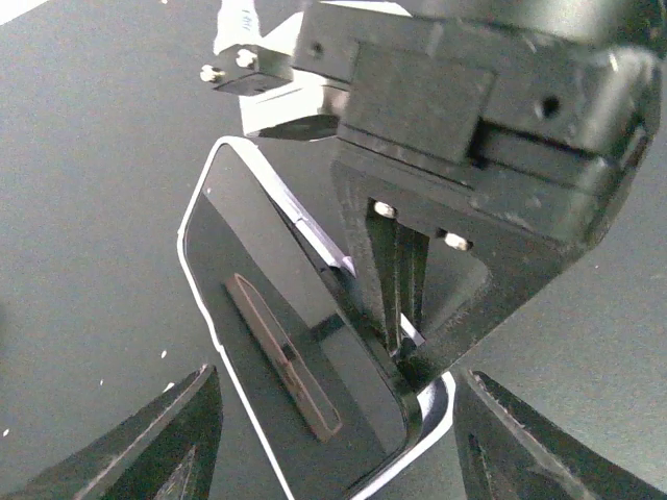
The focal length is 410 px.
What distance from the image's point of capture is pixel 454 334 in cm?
10.8

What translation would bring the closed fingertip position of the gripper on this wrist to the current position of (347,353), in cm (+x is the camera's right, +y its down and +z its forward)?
(0.3, -0.2, 3.0)

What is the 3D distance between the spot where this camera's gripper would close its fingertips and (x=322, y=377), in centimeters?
4.1

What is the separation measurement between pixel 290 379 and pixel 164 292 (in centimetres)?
10.1

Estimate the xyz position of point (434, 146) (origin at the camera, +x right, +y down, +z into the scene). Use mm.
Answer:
(20, -21, 82)

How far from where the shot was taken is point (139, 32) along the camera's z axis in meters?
0.373

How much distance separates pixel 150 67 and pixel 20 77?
131 mm

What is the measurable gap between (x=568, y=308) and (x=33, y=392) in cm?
25.2

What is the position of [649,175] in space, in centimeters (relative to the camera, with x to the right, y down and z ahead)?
(16.1, -4.0, 20.6)

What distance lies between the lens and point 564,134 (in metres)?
0.061

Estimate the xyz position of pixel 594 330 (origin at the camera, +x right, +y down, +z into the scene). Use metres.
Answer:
(0.109, 0.033, 0.171)

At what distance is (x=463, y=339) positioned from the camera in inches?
4.20

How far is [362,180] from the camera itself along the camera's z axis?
105mm

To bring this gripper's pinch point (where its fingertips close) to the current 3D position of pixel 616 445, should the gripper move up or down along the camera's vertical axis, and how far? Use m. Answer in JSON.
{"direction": "down", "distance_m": 0.037}

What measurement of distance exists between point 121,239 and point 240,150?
120mm

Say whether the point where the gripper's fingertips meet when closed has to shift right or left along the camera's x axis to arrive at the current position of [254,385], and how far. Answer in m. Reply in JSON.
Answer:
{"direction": "left", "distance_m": 0.033}

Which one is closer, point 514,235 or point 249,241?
point 514,235

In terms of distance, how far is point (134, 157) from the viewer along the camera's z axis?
0.278m

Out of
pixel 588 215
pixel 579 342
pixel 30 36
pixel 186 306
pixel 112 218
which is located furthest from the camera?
pixel 30 36

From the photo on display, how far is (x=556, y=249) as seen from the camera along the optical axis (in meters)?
0.078

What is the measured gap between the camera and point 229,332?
17.9 centimetres

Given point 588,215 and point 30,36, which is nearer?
point 588,215

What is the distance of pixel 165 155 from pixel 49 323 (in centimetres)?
12.4

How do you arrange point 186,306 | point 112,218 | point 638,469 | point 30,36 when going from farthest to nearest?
point 30,36 → point 112,218 → point 186,306 → point 638,469

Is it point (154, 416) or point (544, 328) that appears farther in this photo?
point (544, 328)

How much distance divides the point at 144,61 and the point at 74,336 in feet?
0.808

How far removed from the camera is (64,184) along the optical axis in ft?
0.902
